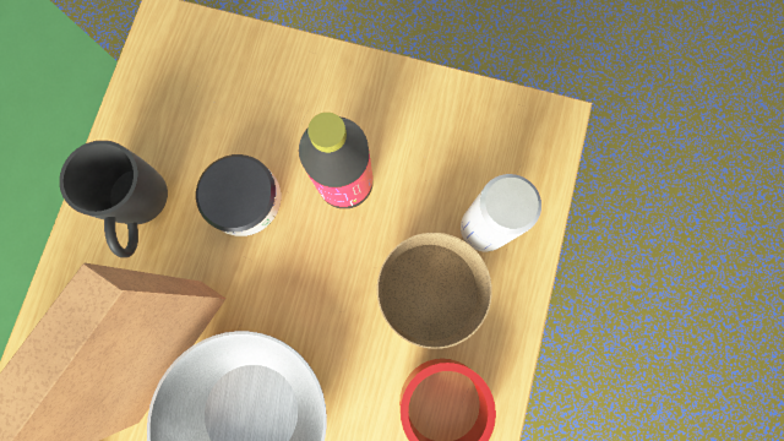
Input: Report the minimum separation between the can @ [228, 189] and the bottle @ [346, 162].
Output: 1.6 in.
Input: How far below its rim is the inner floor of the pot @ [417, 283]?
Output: 2.3 in.
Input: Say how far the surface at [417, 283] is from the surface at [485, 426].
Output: 6.1 in.
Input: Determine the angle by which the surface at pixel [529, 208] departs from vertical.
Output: 89 deg.
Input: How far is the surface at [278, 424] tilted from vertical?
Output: 90 deg.
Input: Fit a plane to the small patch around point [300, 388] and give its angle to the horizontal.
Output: 42 deg.
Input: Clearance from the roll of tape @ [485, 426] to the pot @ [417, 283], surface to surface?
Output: 0.6 in.
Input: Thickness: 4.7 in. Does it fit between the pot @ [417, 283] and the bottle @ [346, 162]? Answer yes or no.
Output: No.
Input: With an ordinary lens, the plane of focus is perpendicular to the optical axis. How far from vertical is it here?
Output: 80 deg.
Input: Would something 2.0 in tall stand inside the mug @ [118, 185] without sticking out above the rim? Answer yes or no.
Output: Yes.
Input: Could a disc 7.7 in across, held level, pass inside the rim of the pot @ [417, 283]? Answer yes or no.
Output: No.
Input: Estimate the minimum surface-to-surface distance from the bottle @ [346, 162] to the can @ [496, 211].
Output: 4.1 in.
